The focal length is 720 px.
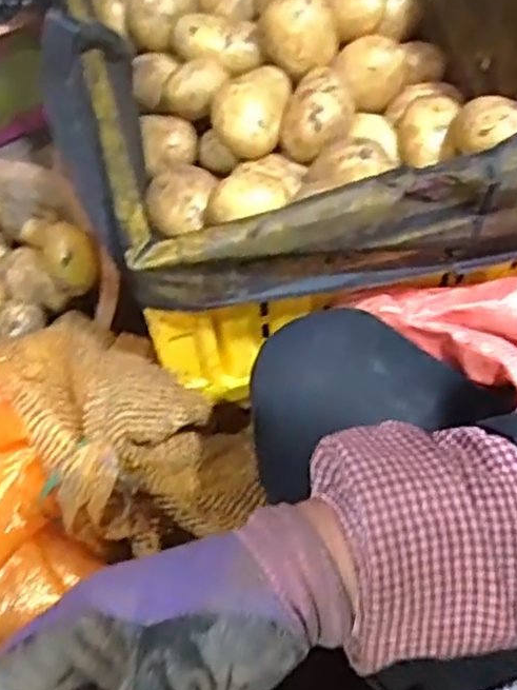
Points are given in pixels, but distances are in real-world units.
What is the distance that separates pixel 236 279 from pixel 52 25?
23.5cm

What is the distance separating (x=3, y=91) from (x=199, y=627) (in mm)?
1008

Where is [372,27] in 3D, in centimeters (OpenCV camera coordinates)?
(11.5, -32.0, 72.0)

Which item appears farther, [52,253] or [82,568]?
[52,253]

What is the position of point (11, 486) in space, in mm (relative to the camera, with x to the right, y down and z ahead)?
(-183, 104, 539)

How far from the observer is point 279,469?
42.7 centimetres

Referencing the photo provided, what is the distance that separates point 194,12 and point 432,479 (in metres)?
0.663

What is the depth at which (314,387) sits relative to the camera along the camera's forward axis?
0.423m

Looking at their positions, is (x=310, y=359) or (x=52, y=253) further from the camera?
(x=52, y=253)

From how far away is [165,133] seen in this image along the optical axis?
2.369ft

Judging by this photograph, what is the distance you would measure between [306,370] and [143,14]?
0.529 metres

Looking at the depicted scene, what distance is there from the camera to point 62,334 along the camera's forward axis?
2.078 ft

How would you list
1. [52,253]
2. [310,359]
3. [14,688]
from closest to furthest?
[14,688] < [310,359] < [52,253]

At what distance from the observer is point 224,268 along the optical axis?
0.477 m

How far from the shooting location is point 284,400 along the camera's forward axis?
427mm

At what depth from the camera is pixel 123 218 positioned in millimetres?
469

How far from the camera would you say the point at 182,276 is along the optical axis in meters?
0.468

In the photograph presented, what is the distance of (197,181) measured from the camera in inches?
26.85

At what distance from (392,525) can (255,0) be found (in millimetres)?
647

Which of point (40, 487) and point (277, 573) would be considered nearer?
point (277, 573)

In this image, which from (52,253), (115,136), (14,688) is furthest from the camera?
(52,253)

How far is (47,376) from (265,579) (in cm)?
36.6

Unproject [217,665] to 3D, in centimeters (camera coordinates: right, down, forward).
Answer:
(-1.4, 11.3, 25.7)
